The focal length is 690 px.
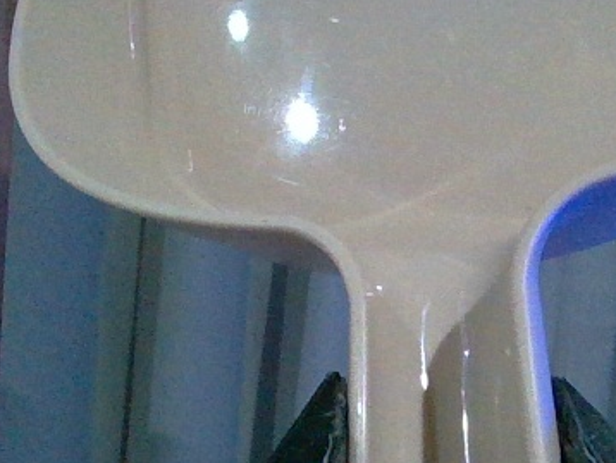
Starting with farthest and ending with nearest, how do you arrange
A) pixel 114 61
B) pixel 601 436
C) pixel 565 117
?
pixel 114 61 → pixel 565 117 → pixel 601 436

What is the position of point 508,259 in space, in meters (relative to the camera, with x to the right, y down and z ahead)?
(0.026, 0.004, 0.088)

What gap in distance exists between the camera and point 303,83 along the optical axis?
203mm

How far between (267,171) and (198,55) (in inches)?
1.89

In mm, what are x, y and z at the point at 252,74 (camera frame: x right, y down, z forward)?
(-16, -47, 210)

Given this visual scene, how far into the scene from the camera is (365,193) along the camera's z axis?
7.21 inches

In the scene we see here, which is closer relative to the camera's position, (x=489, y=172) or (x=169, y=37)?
(x=489, y=172)

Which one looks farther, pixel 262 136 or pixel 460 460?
pixel 262 136

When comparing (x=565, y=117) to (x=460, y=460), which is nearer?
(x=460, y=460)

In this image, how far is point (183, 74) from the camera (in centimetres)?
21.7

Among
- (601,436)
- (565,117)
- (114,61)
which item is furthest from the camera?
(114,61)

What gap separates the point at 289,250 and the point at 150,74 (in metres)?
0.13

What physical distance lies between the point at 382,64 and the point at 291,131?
3.2 cm

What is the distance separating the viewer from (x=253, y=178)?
0.20 m

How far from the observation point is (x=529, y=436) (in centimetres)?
7.7

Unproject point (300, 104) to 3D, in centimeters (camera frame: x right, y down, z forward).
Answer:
(-0.2, -3.7, 20.1)

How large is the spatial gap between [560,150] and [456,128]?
28 mm

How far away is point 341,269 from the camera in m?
0.10

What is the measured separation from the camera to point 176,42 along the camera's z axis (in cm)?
22.1

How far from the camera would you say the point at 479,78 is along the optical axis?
0.18m

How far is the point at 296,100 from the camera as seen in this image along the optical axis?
0.663 feet

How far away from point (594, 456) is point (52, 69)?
0.16 meters

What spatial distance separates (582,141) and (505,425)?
0.341ft
